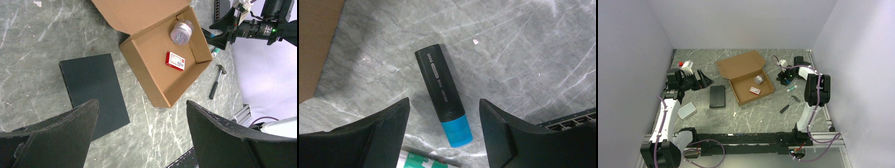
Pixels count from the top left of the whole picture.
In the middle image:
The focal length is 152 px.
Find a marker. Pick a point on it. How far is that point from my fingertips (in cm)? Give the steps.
Where the fingertips would meet: pixel (444, 102), depth ≈ 14.9 cm
Marker: pixel (440, 87), depth ≈ 14.1 cm
Ahead = object depth - fingertip depth = 14.1 - 14.9 = -0.8 cm
Right of the fingertips ≈ -0.3 cm
Down from the fingertips ≈ -1.5 cm
Total distance = √(ahead² + right² + down²) = √((-0.8)² + (-0.3)² + (-1.5)²) = 1.7 cm
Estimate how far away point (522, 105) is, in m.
0.166
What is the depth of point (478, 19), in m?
0.140
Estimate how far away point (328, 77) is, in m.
0.149
